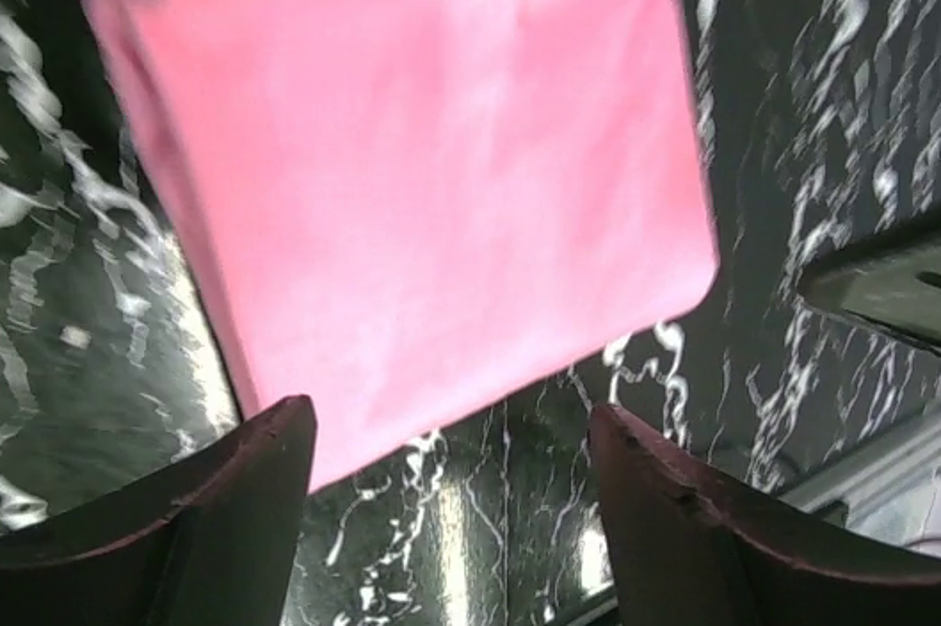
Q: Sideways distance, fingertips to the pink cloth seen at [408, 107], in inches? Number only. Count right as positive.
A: -0.7
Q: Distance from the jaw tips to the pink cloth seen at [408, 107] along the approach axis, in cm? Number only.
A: 13.5
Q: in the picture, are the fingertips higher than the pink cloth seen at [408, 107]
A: no
